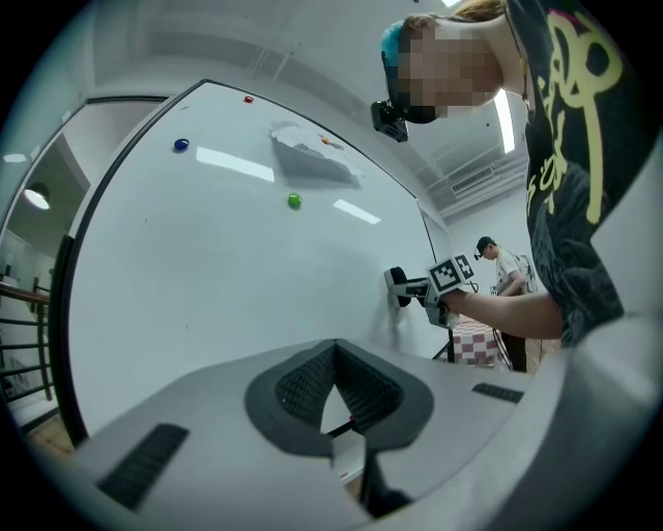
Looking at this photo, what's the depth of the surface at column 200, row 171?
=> 199 millimeters.
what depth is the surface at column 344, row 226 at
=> 384 millimeters.
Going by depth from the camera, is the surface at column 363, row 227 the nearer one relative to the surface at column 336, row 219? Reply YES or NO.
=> NO.
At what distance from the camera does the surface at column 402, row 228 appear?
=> 609 millimeters.
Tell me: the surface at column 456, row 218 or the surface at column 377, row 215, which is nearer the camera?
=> The surface at column 377, row 215.
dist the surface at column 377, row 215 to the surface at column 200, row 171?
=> 494 millimeters.
